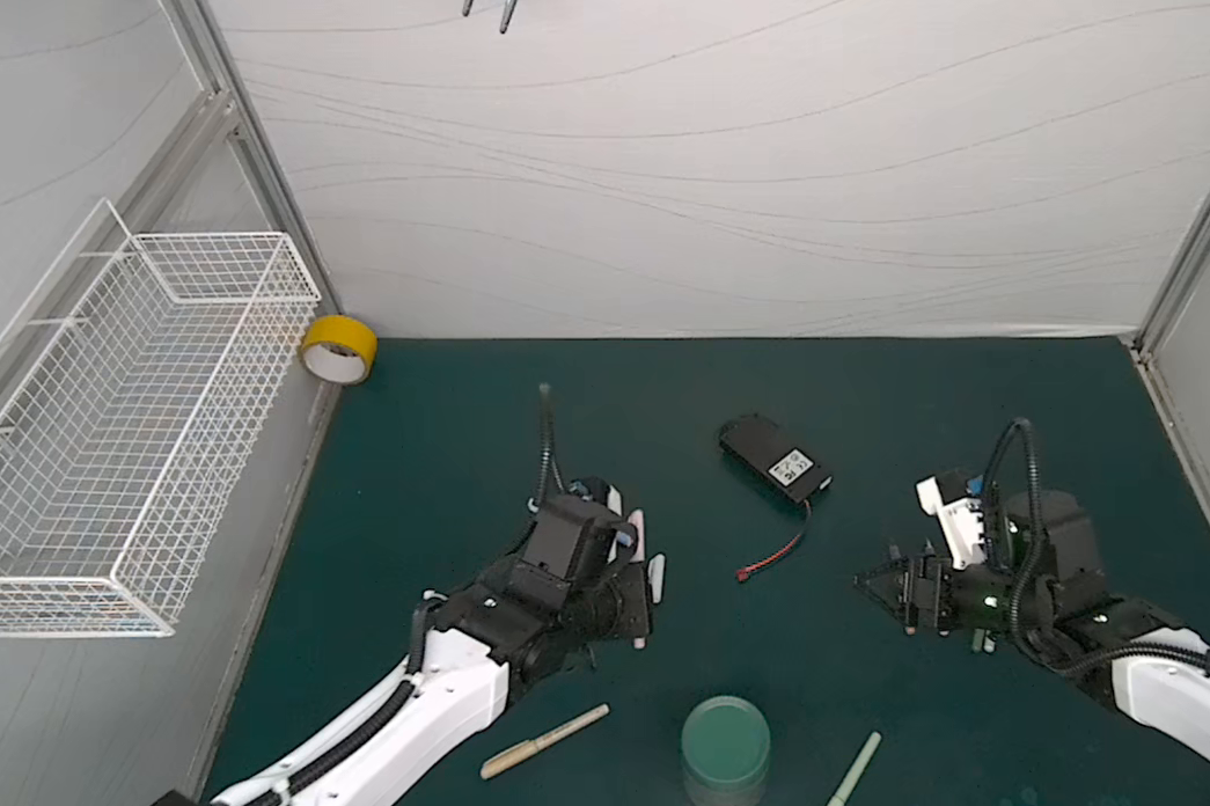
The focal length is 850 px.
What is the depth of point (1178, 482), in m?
1.10
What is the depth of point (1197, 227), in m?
1.12
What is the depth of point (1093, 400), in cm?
121.0
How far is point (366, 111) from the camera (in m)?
0.99
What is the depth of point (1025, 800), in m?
0.84
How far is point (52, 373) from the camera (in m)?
0.68
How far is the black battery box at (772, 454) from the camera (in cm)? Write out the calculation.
Real size ~ 15.9 cm
Edges: (727, 416), (816, 493)
Apparent size = sqrt((816 - 727)**2 + (493 - 416)**2) = 118 px
Distance = focal length * real size / apparent size = 850 * 15.9 / 118 = 114.5 cm
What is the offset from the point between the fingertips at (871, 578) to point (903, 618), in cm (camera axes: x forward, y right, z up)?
-8.4, 1.4, -2.1
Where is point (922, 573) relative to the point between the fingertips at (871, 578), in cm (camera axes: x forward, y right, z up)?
-8.2, 3.1, 2.0
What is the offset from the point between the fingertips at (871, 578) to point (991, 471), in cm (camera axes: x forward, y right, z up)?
-9.5, 9.0, 11.3
